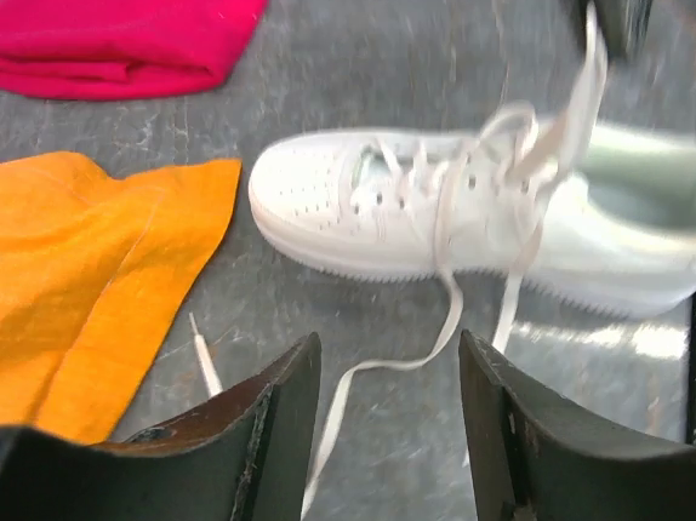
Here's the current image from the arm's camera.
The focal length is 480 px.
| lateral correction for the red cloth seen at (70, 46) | left |
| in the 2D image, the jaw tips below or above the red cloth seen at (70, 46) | below |
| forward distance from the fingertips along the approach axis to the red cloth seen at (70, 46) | 29.6 cm |
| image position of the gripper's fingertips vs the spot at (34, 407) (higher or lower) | higher |
